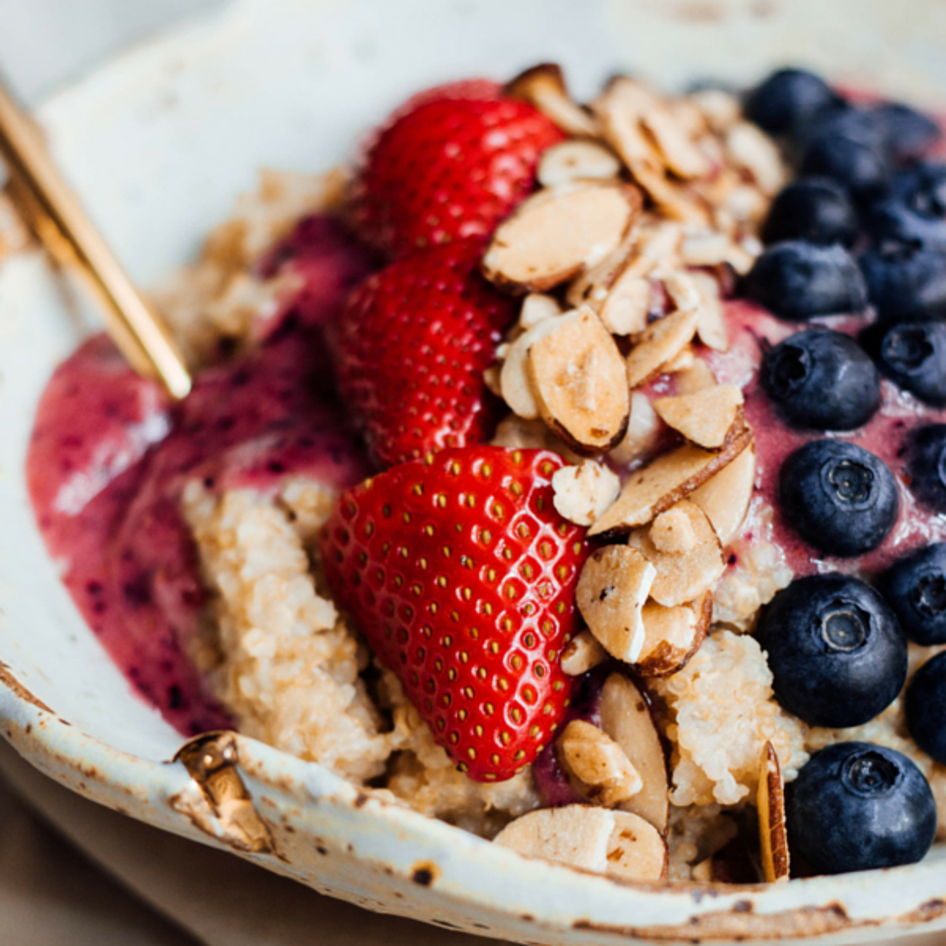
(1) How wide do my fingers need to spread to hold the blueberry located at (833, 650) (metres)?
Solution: around 0.015 metres
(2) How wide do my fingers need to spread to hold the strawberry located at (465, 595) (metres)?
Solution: around 0.023 metres
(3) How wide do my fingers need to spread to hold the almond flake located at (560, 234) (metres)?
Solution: around 0.010 metres
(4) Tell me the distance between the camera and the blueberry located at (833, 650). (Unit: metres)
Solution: around 0.136 metres
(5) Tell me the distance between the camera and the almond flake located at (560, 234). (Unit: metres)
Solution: around 0.159 metres
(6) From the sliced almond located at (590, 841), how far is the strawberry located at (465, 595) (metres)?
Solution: around 0.026 metres
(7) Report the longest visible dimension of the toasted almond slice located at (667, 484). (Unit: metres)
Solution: around 0.019 metres
